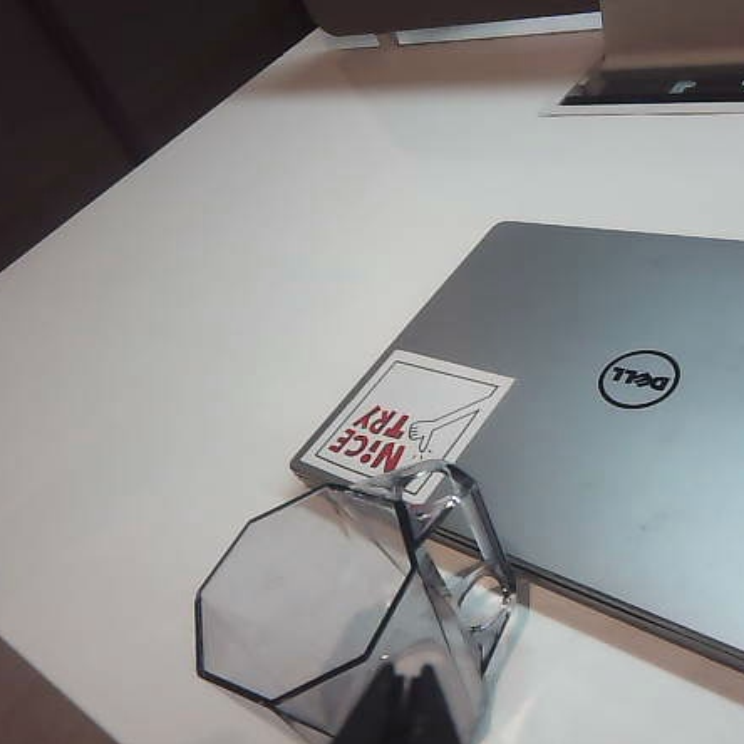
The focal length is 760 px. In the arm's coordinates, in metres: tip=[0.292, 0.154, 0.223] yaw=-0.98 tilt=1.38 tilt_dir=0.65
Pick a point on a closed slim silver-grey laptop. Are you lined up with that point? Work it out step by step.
Closed slim silver-grey laptop: pixel (739, 453)
Spot straight below the gripper: below the image
Error right in the image: about 0.070 m
Error up in the image: about 0.185 m
Image right, in the arm's axes = (cos(yaw), sin(yaw)) = (cos(-0.98), sin(-0.98)) = (0.557, -0.830)
Image up, in the arm's axes = (-sin(yaw), cos(yaw)) = (0.830, 0.557)
Move = error right * image right + error up * image up = 0.070 * (0.557, -0.830) + 0.185 * (0.830, 0.557) = (0.193, 0.045) m
Goal = tip + move = (0.292, 0.154) + (0.193, 0.045) = (0.485, 0.199) m
Distance to move = sqrt(0.193^2 + 0.045^2) = 0.198 m
Lined up (within 0.02 m)? 0.198 >= 0.02, so no
